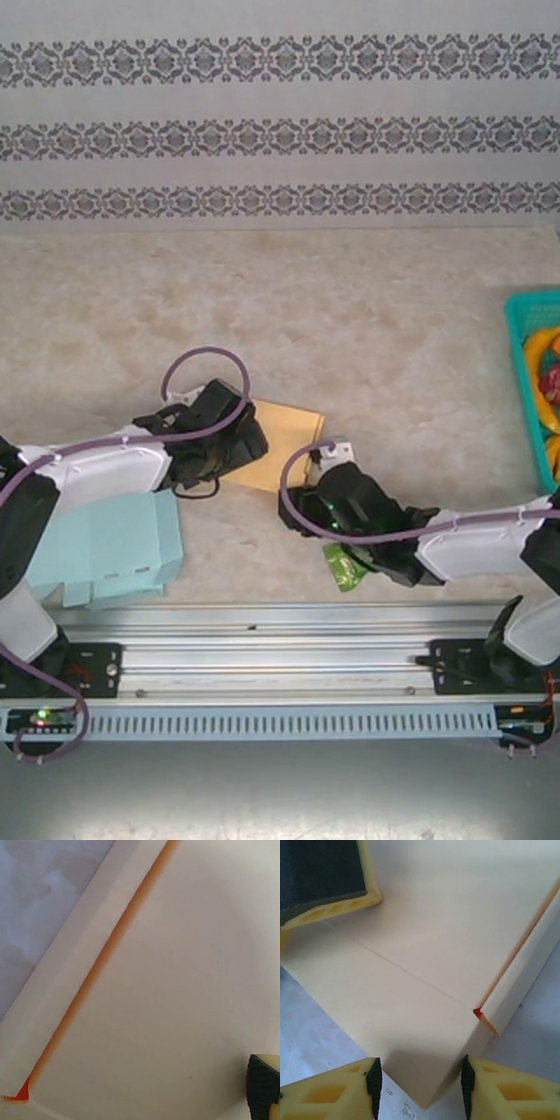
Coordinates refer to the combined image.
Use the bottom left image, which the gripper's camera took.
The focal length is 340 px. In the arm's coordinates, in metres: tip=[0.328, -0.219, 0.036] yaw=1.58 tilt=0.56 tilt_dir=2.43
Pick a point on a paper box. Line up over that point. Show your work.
Paper box: at (202, 977)
Spot straight below the gripper: (104, 1069)
Error right in the picture: about 0.020 m
Error up in the picture: about 0.027 m
Picture right, in the arm's axes = (cos(yaw), sin(yaw)) = (cos(1.58), sin(1.58)) = (-0.009, 1.000)
Picture up, in the arm's axes = (-sin(yaw), cos(yaw)) = (-1.000, -0.009)
Move = error right * picture right + error up * picture up = 0.020 * (-0.009, 1.000) + 0.027 * (-1.000, -0.009) = (-0.027, 0.020) m
Target = tip + move = (0.328, -0.219) + (-0.027, 0.020) = (0.301, -0.199) m
Length of the move = sqrt((-0.027)^2 + 0.020^2) = 0.034 m
Lined up already (within 0.02 m)? 0.034 >= 0.02, so no
